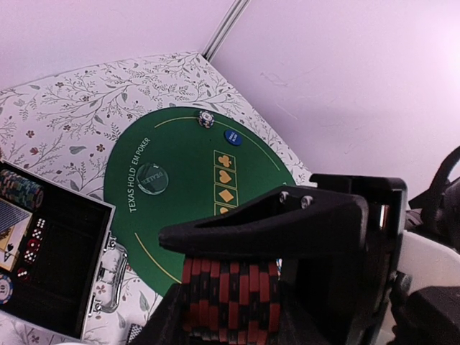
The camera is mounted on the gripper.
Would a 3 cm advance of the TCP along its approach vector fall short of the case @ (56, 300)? Yes.
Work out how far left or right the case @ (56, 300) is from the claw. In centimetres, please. Just about 23 cm to the left.
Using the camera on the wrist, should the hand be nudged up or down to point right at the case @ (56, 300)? Down, in the image.
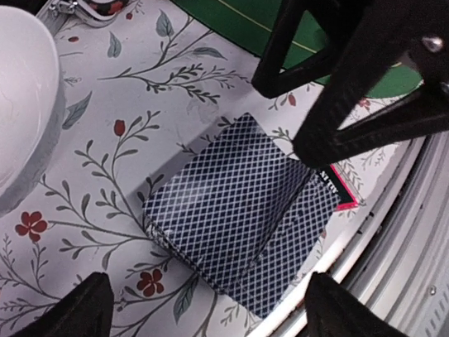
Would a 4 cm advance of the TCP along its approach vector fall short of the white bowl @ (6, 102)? Yes.
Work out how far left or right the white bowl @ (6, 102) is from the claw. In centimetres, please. Just about 13 cm to the left.
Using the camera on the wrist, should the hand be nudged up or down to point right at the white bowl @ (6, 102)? Up, in the image.
